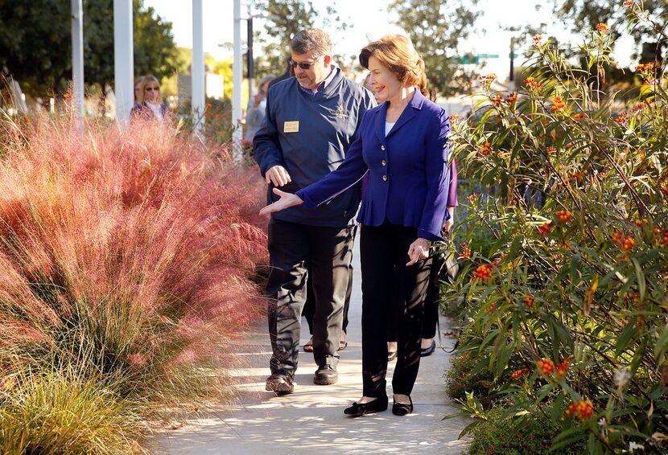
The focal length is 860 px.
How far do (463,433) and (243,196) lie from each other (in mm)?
2795

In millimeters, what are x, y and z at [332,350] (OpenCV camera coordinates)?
(-7, 742, 5227)

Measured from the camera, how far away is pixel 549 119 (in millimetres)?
3088

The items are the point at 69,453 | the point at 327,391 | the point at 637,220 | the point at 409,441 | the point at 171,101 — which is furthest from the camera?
the point at 171,101

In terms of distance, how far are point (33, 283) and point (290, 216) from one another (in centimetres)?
154

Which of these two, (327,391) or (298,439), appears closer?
(298,439)

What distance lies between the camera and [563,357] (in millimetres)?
3227

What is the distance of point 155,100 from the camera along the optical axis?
29.2ft

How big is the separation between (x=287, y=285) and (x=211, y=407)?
1.00m

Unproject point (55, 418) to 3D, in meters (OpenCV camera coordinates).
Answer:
(-1.12, 0.77, 3.46)

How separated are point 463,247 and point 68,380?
6.01 feet

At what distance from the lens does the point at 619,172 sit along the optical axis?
119 inches

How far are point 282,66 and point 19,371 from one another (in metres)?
30.4

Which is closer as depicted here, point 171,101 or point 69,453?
point 69,453

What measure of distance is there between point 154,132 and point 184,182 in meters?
0.84

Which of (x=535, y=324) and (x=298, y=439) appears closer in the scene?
(x=535, y=324)

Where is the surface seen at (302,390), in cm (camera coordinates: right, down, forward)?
(-18, 94, 500)

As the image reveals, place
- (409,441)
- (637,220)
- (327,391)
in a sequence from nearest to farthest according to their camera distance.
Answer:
(637,220) < (409,441) < (327,391)

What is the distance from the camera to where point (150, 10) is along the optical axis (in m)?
41.1

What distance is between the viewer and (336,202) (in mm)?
5094

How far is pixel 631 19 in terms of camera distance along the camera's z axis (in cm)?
318

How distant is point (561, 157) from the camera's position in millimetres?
3258

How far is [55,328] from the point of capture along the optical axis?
3.97 metres
